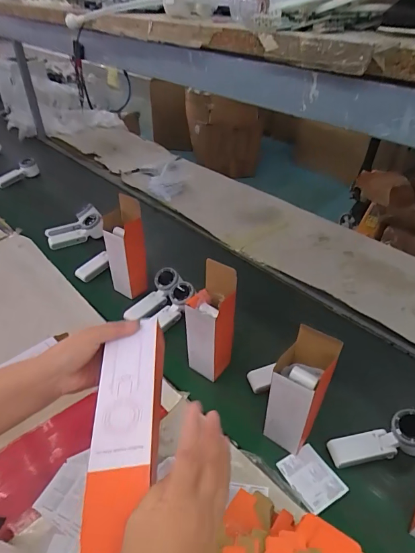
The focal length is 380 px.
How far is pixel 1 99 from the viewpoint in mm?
1876

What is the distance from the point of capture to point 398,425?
2.002 ft

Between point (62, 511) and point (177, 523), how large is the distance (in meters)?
0.343

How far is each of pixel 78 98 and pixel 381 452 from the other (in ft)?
6.004

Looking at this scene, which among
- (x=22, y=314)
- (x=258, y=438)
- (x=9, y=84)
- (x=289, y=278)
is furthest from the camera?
(x=9, y=84)

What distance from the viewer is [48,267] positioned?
0.985m

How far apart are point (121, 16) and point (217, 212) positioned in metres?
0.831

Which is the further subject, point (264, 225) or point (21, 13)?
point (264, 225)

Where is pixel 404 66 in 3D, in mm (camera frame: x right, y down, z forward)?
(108, -115, 206)

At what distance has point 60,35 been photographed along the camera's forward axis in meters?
0.446

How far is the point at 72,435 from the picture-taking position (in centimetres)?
62.2

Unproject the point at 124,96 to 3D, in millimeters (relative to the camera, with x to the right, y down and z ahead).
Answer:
(-481, -1046, 2184)

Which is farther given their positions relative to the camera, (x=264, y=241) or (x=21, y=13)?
(x=264, y=241)

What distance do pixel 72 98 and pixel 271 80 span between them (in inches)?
70.60

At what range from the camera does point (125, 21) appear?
0.349 m

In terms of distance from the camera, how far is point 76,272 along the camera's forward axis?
3.171 feet

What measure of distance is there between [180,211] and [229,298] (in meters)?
0.609

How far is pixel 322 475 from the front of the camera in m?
0.593

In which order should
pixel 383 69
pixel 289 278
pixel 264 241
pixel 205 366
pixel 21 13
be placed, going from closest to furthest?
pixel 383 69 < pixel 21 13 < pixel 205 366 < pixel 289 278 < pixel 264 241

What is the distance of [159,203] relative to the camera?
1251mm

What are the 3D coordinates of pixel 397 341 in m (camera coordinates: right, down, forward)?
(0.399, 0.136, 0.792)

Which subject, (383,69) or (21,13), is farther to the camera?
(21,13)

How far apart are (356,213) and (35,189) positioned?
69.25 inches
